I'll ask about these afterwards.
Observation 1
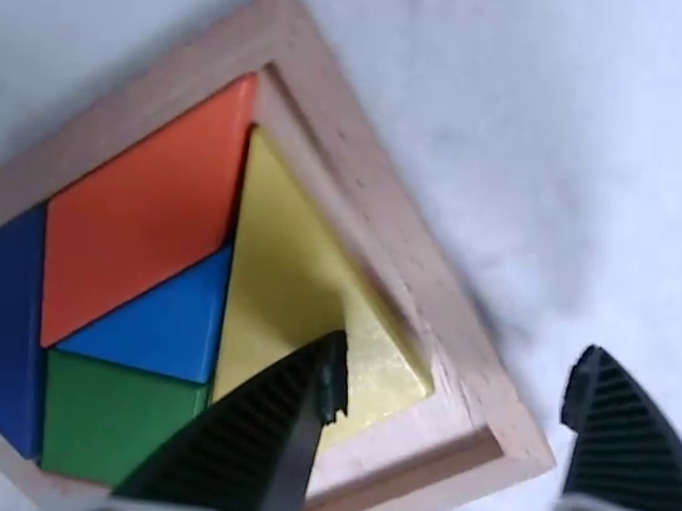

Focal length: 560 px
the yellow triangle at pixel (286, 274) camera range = 13.1 cm
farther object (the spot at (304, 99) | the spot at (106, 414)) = The spot at (106, 414)
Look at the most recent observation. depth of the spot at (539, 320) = 13.1 cm
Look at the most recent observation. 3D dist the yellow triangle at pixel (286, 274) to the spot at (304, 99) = 4.0 cm
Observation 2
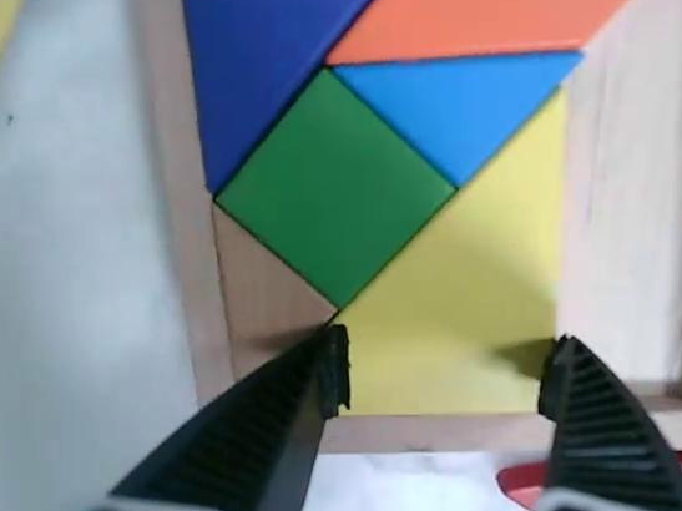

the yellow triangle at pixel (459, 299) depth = 13.9 cm
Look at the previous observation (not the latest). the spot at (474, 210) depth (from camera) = 12.1 cm
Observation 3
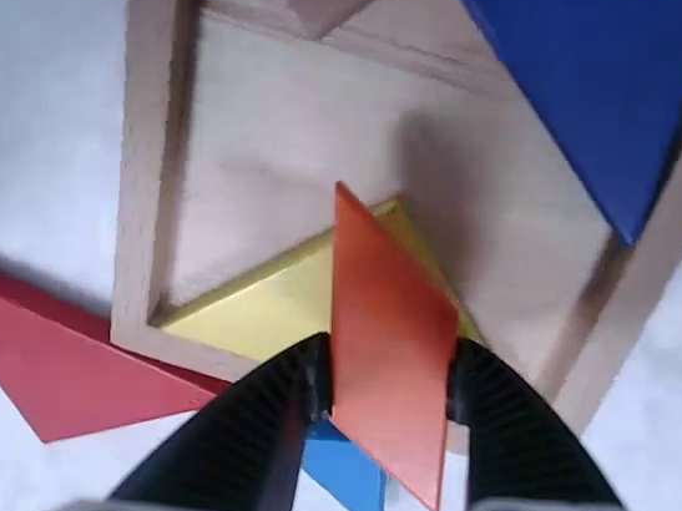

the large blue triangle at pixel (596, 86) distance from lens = 10.3 cm
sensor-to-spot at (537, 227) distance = 12.3 cm
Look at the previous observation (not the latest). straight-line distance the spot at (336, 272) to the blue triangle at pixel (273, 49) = 5.4 cm
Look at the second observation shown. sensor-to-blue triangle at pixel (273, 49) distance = 12.7 cm
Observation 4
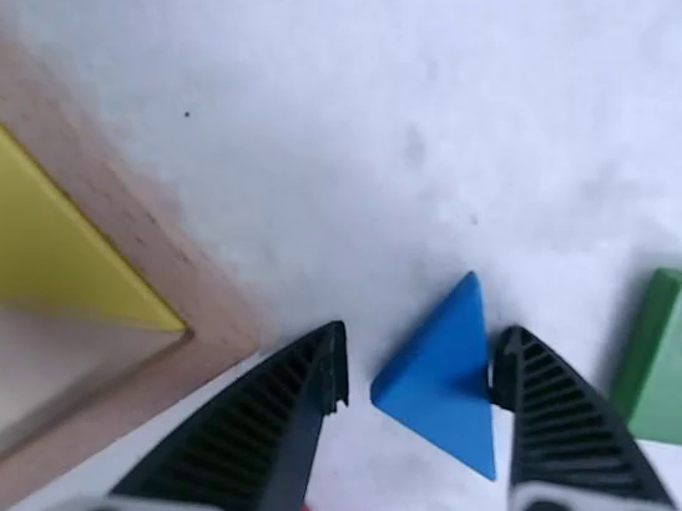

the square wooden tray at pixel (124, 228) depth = 9.4 cm
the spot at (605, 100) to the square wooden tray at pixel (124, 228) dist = 8.1 cm
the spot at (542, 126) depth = 9.1 cm
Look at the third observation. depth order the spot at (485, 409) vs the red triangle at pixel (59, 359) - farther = The red triangle at pixel (59, 359)
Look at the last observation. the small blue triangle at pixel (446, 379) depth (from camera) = 10.8 cm
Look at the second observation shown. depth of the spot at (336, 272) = 14.0 cm
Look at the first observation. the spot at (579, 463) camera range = 8.9 cm
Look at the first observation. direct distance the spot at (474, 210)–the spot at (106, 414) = 10.8 cm
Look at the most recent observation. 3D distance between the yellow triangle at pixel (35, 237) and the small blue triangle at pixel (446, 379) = 7.7 cm
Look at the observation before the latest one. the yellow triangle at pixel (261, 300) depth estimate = 13.7 cm
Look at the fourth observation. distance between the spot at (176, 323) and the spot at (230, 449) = 2.4 cm
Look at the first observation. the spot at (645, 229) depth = 11.7 cm
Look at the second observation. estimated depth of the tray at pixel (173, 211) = 14.3 cm
